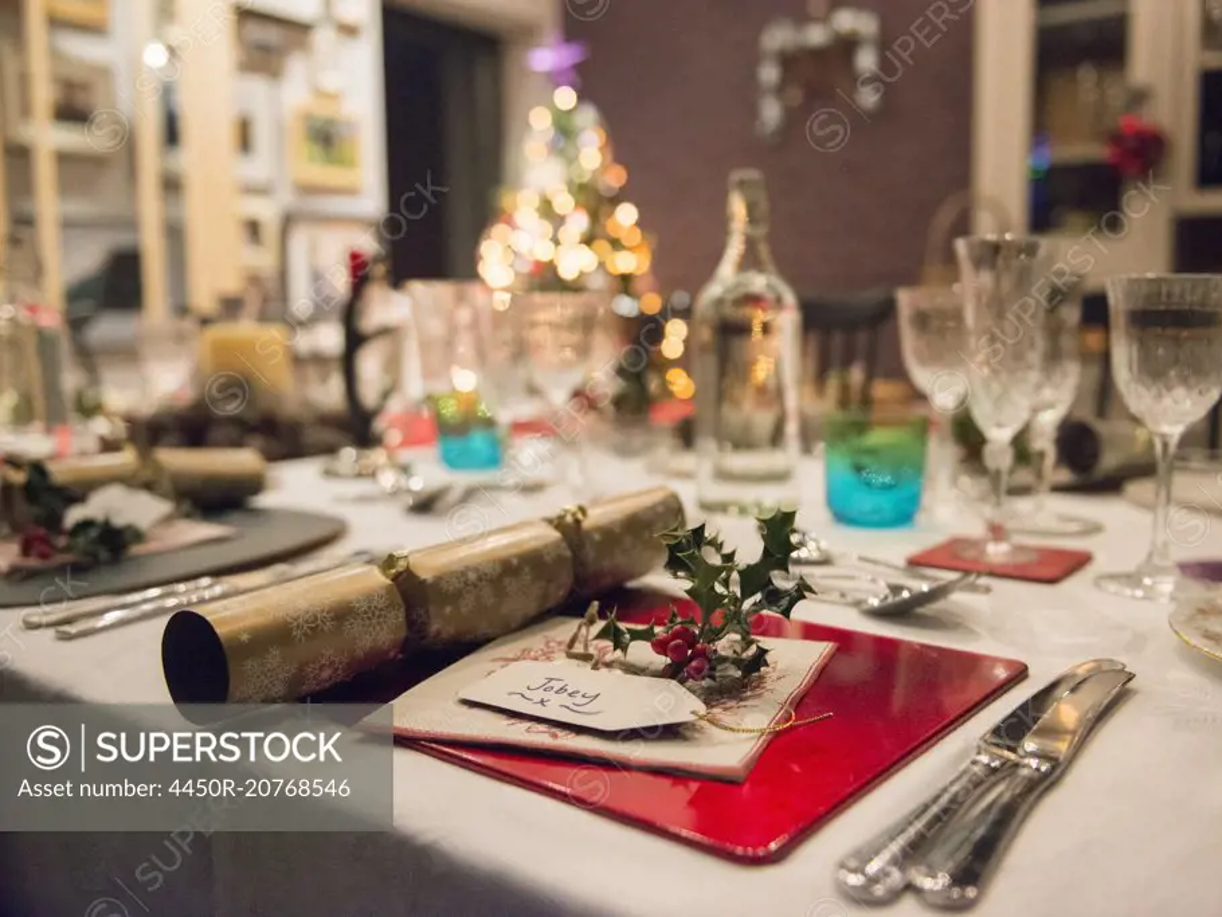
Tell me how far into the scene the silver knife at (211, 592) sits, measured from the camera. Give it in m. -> 0.919
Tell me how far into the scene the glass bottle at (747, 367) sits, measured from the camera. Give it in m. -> 1.236
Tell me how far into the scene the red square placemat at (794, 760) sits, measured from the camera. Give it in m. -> 0.685
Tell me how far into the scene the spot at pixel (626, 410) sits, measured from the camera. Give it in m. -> 1.564
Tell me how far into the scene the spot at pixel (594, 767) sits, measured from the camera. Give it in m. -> 0.682
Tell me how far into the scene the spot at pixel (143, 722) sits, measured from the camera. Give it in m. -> 0.743
